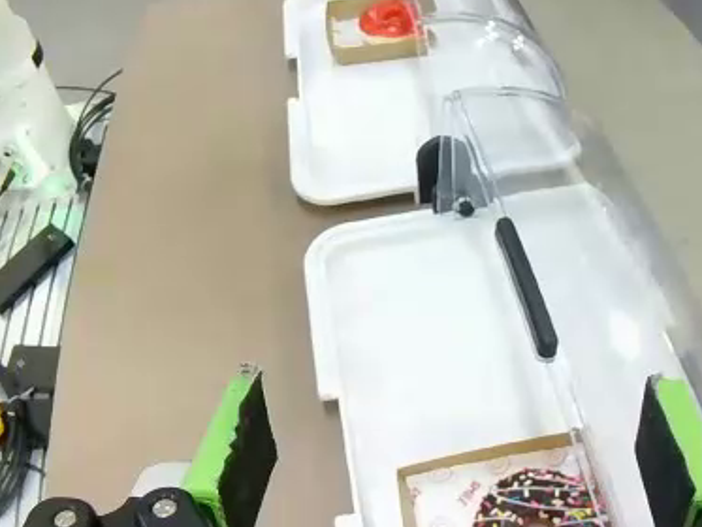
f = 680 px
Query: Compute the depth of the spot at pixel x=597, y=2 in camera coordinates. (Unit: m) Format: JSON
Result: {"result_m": 2.472}
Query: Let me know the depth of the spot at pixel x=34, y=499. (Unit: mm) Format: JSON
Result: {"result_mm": 680}
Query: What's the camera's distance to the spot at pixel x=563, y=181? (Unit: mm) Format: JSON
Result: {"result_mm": 439}
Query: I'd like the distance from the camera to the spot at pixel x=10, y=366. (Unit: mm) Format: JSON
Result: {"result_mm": 786}
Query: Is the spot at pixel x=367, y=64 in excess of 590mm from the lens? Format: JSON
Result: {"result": true}
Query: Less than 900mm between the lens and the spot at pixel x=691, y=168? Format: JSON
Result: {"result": false}
